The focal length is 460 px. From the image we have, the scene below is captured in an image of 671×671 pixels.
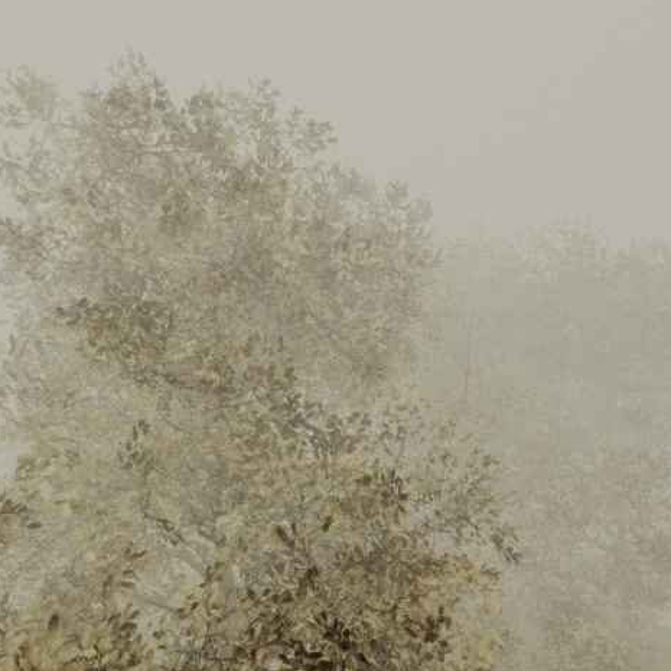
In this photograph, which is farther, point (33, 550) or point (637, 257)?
point (637, 257)

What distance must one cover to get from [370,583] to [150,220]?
5237mm

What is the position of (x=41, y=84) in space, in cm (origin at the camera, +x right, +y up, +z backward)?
(-400, 344, -663)

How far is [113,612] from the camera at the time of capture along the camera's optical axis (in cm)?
633

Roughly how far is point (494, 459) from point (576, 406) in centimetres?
1481

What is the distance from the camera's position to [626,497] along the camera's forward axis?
13.2m

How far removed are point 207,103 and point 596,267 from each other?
1558 cm

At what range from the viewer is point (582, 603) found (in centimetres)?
1367

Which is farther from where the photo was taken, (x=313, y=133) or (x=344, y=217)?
(x=344, y=217)

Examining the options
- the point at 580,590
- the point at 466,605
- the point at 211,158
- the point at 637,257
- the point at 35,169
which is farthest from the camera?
the point at 637,257

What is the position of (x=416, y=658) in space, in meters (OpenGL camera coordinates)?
(0.78, -3.08, -4.33)

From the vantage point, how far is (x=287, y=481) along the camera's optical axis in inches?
202

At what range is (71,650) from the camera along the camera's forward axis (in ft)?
10.7

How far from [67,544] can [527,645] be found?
14455mm

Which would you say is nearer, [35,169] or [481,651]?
[481,651]

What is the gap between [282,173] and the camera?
5418mm

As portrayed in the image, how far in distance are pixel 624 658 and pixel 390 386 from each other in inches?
426

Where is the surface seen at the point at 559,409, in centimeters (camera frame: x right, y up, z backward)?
(842, -275, -1676)

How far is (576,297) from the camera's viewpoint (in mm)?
16903

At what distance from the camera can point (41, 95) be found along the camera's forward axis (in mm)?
6680

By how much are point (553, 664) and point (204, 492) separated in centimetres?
1109

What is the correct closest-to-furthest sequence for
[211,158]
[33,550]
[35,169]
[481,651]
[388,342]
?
1. [481,651]
2. [211,158]
3. [35,169]
4. [33,550]
5. [388,342]

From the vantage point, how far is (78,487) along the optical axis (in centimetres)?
458
